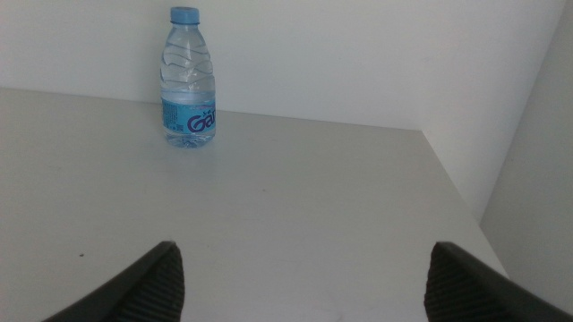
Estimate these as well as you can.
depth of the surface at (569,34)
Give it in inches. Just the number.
21.4
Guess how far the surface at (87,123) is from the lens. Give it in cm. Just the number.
56.9
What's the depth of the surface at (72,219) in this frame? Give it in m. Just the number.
0.370
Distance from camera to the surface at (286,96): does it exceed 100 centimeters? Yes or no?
No.
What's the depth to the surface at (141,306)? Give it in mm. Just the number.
89
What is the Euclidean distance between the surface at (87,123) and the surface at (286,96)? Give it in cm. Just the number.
29.0
